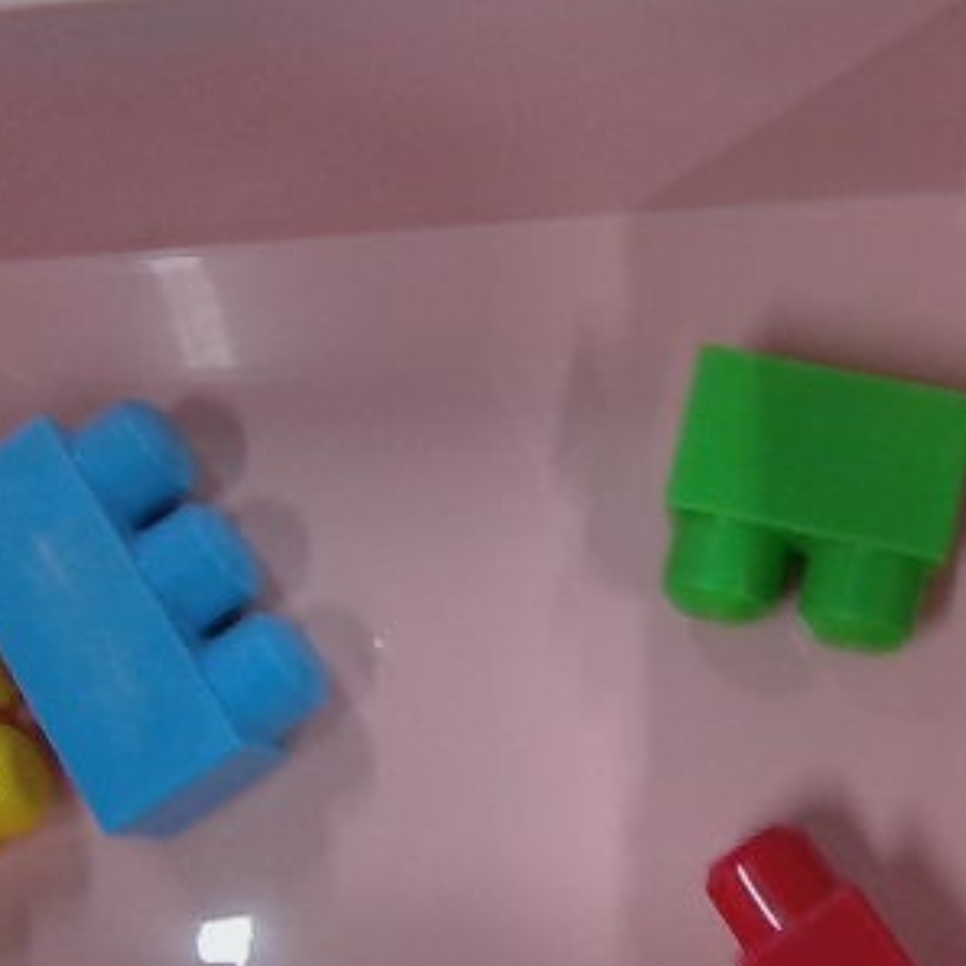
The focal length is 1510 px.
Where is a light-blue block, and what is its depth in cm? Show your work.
Location: (108, 590)
Edges: (19, 435), (237, 789)
Size in pixels = sqrt((237 - 19)^2 + (789 - 435)^2) = 416 px
Real size: about 9.8 cm
Distance = focal length * real size / size in pixels = 1510 * 9.8 / 416 = 35.6 cm
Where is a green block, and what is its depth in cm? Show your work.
Location: (818, 463)
Edges: (675, 472), (955, 529)
Size in pixels = sqrt((955 - 675)^2 + (529 - 472)^2) = 286 px
Real size: about 6.2 cm
Distance = focal length * real size / size in pixels = 1510 * 6.2 / 286 = 32.7 cm
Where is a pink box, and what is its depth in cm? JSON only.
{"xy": [414, 216], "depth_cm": 37.9}
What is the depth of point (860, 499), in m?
0.33
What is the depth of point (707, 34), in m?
0.31
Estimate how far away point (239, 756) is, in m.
0.34
